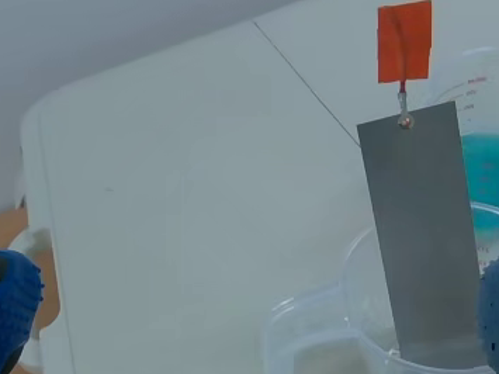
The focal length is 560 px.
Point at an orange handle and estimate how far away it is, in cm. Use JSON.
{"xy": [405, 40], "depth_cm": 22.4}
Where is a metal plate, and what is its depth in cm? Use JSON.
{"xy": [430, 234], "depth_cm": 26.1}
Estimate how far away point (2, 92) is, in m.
0.721
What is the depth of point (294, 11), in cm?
58.9
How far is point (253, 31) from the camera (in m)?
0.577
